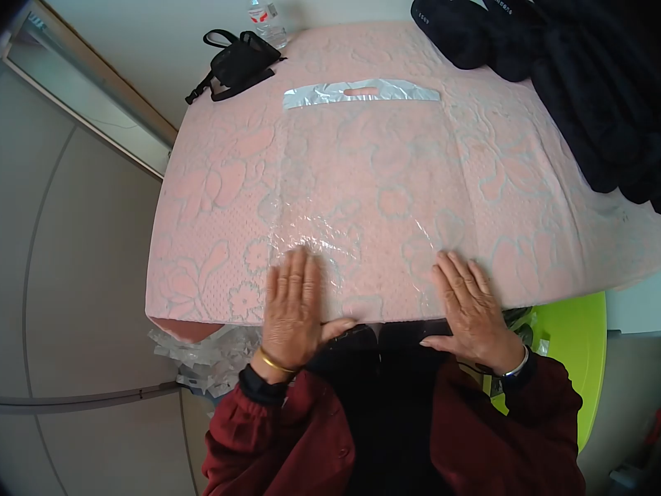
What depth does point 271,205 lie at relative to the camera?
39.5cm

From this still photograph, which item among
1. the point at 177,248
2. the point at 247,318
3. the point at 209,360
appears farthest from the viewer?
the point at 209,360

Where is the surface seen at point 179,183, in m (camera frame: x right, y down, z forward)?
(-0.313, -0.138, 0.450)

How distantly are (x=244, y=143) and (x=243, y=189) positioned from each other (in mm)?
111

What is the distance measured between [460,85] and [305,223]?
17.58 inches

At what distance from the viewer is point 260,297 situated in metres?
0.360

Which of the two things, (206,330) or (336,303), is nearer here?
(336,303)

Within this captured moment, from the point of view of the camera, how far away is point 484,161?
0.359 m

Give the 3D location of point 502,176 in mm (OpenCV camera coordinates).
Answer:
(293, -124, 346)

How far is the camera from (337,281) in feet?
1.145

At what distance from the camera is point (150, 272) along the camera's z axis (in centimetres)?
40.8

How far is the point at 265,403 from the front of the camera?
28.2 centimetres

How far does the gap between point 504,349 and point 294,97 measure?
0.553 meters

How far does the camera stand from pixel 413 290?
1.080 feet

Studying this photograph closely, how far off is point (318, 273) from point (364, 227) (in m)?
0.092

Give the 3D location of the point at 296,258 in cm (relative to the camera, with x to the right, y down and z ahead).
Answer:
(-4.8, 1.5, 35.4)

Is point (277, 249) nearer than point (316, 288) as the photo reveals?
No

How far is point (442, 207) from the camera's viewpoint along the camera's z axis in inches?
13.79

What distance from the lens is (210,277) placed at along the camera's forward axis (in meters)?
0.382

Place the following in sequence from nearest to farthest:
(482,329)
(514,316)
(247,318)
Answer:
(482,329), (247,318), (514,316)

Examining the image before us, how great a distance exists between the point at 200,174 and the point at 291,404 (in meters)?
0.546

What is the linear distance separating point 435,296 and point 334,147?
0.283 m

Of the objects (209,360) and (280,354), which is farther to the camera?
(209,360)
